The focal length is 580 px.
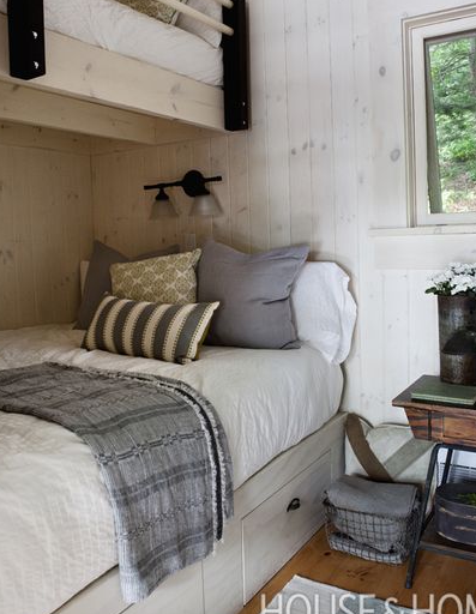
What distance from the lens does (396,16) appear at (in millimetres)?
2204

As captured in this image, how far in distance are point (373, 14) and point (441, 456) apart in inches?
69.2

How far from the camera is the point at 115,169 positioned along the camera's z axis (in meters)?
3.14

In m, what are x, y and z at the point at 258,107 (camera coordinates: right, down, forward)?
(0.09, -0.90, 2.60)

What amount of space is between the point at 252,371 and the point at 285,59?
1.42 metres

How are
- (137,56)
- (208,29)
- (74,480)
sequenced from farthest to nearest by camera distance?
(208,29)
(137,56)
(74,480)

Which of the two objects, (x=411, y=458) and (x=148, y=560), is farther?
(x=411, y=458)

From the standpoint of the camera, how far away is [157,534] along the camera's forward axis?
135cm

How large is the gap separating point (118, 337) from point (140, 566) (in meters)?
0.95

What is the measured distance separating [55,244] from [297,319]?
145 cm

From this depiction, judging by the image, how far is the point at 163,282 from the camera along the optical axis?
7.66 ft

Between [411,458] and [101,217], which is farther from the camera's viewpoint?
[101,217]

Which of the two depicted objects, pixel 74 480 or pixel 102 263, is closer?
pixel 74 480

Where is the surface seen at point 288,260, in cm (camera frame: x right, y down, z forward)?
(20, -18, 230)

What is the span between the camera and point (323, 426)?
2.30 metres

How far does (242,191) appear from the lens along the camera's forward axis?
8.86 ft

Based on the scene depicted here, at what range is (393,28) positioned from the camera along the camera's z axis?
7.29 feet

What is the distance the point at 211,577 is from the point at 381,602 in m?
0.57

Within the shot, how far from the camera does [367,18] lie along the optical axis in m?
2.28

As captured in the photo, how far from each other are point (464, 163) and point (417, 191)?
0.66 ft

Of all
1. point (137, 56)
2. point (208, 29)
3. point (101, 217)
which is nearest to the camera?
point (137, 56)

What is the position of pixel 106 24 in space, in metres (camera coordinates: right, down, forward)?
(-0.43, -0.92, 1.87)

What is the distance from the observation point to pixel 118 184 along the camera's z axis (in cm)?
315
